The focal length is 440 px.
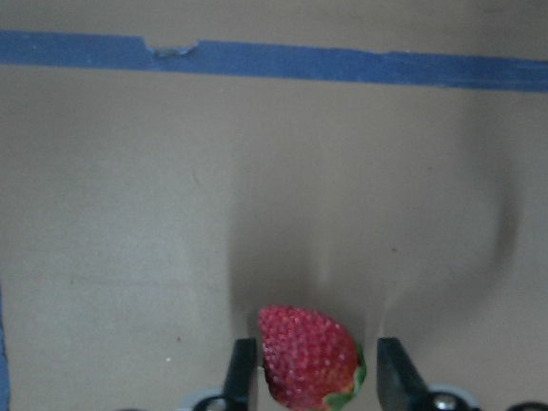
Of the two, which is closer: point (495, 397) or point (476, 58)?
point (476, 58)

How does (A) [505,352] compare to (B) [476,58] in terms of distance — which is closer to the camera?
(B) [476,58]

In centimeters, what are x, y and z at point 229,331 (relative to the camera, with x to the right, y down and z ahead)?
(-1.6, 4.5, 15.7)

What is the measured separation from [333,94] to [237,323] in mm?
85

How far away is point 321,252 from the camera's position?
15.1 cm

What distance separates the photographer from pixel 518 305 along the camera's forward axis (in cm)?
15.6

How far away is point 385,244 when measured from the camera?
0.151m

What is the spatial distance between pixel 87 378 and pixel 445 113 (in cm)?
15.4

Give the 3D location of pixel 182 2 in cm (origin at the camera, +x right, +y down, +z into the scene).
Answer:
(-2.8, -6.1, 13.3)

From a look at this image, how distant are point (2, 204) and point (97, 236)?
32mm

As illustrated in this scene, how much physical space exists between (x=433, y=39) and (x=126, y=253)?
0.398 feet

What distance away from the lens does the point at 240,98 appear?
5.50 inches

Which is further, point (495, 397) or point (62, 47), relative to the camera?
point (495, 397)

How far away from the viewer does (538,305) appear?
15.7 centimetres

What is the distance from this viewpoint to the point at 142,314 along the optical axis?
155 millimetres

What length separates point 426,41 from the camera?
137 mm

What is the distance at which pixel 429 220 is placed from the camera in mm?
149

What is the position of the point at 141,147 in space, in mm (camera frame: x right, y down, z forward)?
(-42, -18, 142)

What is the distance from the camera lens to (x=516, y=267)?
0.153 meters

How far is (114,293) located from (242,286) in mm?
44

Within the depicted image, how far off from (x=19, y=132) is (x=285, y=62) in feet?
0.285
